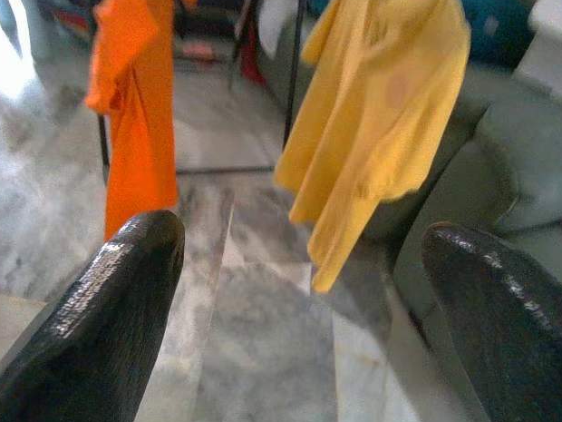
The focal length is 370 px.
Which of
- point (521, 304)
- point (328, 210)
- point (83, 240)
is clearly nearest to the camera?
point (521, 304)

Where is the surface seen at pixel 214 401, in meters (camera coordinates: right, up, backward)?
(-0.136, -0.390, -0.756)

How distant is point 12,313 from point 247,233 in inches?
22.71

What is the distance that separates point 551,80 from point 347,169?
1.772 ft

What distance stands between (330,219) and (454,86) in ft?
1.146

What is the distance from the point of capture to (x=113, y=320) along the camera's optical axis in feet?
0.205

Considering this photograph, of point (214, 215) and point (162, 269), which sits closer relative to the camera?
point (162, 269)

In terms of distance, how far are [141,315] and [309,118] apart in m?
0.872

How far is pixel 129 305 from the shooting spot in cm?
6.7

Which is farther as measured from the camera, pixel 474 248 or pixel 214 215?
pixel 214 215

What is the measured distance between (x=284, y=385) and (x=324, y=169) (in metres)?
0.481

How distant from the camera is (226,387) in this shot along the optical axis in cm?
77.8

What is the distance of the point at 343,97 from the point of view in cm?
71.4

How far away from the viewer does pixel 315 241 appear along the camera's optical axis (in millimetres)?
837

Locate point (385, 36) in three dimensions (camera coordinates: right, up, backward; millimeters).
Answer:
(176, 292, -614)

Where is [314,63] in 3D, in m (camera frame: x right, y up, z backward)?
(0.082, 0.350, -0.875)

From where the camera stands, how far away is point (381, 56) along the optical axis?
2.065 ft

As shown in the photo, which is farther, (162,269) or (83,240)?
(83,240)

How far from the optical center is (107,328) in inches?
2.41

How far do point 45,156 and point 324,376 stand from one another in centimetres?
101.4

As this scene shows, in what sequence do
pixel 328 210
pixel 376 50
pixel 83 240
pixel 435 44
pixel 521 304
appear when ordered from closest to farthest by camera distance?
pixel 521 304
pixel 435 44
pixel 376 50
pixel 328 210
pixel 83 240

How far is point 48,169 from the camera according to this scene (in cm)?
107.8

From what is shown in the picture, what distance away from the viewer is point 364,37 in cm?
67.2
